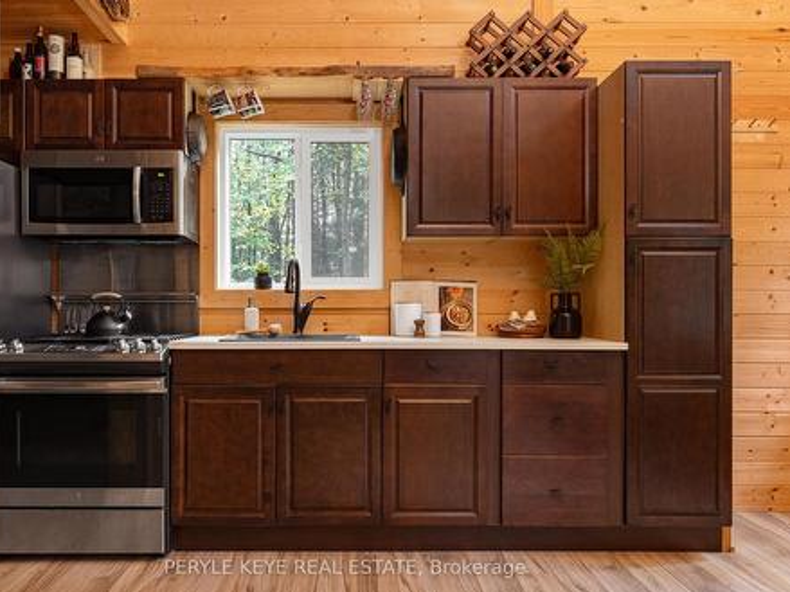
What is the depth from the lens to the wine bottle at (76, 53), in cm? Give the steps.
Edges: (74, 32), (74, 79)
Real span parallel to the image plane ≈ 22.4 cm
Span in pixels = 79 - 32 = 47 px
Focal length ≈ 680 px
Depth = focal length * real span / span in pixels = 680 * 22.4 / 47 = 324.1 cm
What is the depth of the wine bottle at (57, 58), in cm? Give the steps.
Edges: (56, 33), (56, 78)
Real span parallel to the image plane ≈ 21.6 cm
Span in pixels = 78 - 33 = 45 px
Depth = focal length * real span / span in pixels = 680 * 21.6 / 45 = 326.4 cm
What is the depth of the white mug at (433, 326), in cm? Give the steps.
Edges: (432, 311), (432, 337)
Real span parallel to the image plane ≈ 12.7 cm
Span in pixels = 337 - 311 = 26 px
Depth = focal length * real span / span in pixels = 680 * 12.7 / 26 = 332.2 cm
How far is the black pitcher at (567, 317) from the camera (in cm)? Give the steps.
Edges: (565, 290), (565, 338)
Real span parallel to the image plane ≈ 22.8 cm
Span in pixels = 338 - 290 = 48 px
Depth = focal length * real span / span in pixels = 680 * 22.8 / 48 = 323.0 cm
